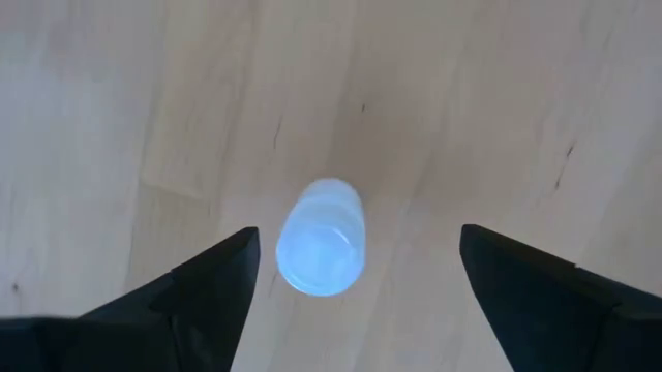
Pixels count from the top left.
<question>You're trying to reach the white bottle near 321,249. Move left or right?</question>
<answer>left</answer>
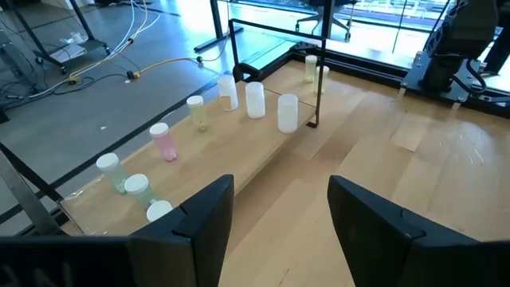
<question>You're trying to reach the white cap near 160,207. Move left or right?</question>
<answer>left</answer>
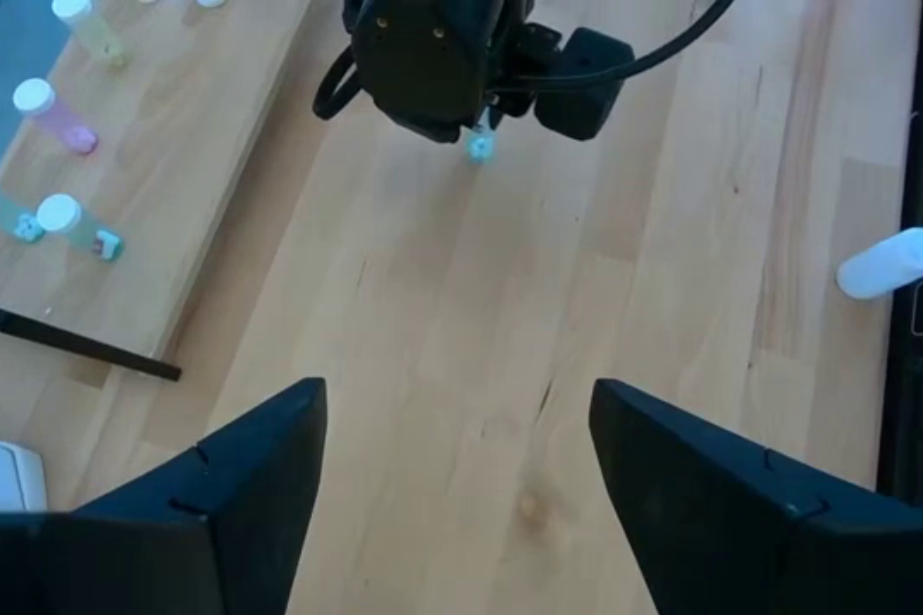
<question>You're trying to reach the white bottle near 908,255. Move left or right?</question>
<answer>right</answer>
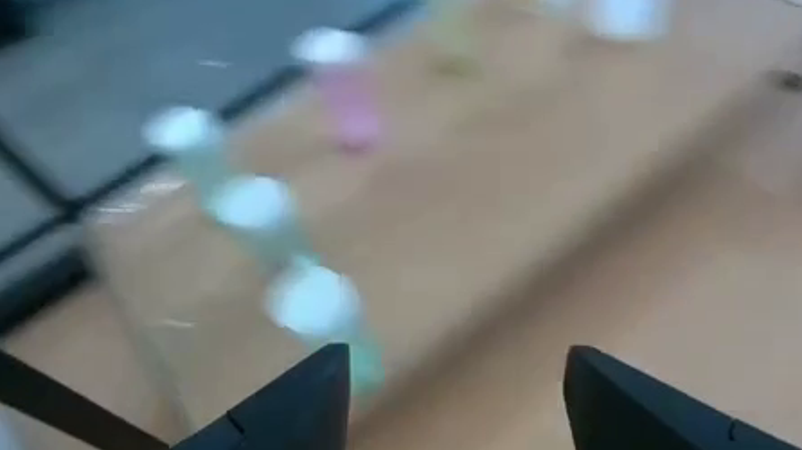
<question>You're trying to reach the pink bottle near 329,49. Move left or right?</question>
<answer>left</answer>
